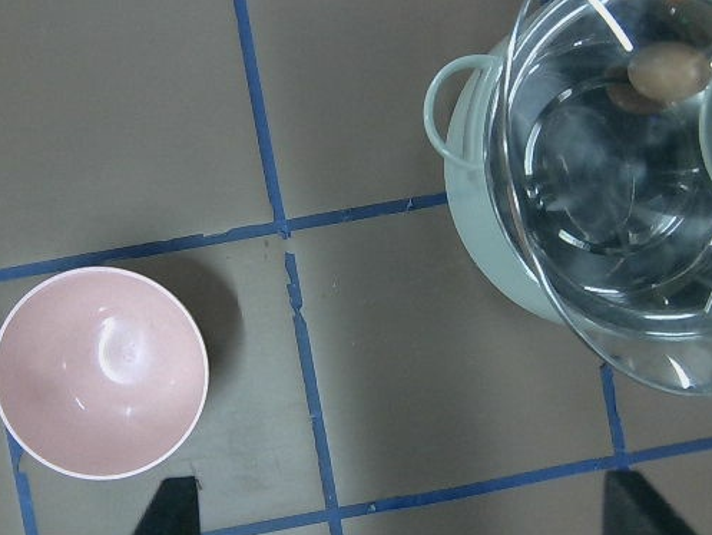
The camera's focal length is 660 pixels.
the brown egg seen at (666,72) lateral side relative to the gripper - Right.
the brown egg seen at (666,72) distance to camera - 42.5 cm.
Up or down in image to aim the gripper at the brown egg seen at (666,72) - Up.
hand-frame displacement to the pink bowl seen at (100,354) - Left by 20.3 cm, down by 5.9 cm and forward by 35.2 cm.
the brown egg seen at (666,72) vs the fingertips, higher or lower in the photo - Higher.
